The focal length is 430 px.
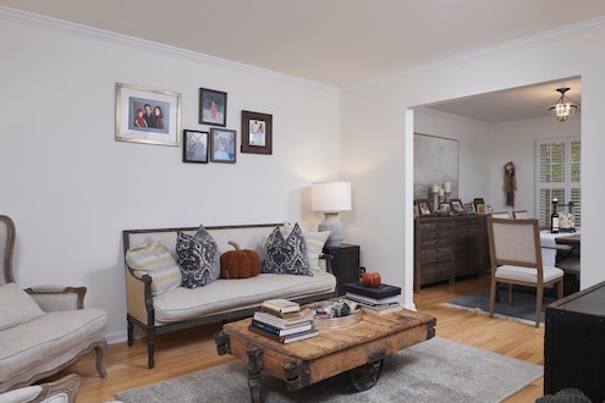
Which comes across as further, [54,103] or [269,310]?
[54,103]

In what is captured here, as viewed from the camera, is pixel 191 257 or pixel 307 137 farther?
pixel 307 137

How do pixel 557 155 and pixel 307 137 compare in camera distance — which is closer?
pixel 307 137

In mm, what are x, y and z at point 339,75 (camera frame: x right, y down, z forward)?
(400, -1384, 4675)

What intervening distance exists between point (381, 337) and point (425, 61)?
285cm

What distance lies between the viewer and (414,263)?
5346 millimetres

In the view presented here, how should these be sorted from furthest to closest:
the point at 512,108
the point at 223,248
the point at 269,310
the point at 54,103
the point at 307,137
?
the point at 512,108 → the point at 307,137 → the point at 223,248 → the point at 54,103 → the point at 269,310

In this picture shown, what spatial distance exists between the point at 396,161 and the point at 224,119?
6.16 feet

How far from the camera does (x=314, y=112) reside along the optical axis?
5.01m

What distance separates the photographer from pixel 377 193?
483 cm

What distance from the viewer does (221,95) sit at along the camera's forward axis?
4.18 meters

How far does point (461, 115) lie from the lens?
668 centimetres

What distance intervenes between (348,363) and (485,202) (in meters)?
5.81

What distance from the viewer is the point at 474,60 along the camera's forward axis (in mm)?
3949

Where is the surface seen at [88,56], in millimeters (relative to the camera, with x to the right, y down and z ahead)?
(-1714, -1160, 3413)

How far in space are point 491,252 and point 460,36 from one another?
2.14m

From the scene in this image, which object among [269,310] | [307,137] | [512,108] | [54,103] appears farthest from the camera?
[512,108]

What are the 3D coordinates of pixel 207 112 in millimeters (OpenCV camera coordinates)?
(-912, -848, 4082)

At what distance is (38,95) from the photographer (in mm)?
3197

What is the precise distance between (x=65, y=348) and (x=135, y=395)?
1.59 feet

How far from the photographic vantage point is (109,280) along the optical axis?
354 cm

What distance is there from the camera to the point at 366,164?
495cm

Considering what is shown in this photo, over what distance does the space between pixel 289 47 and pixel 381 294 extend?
7.53ft
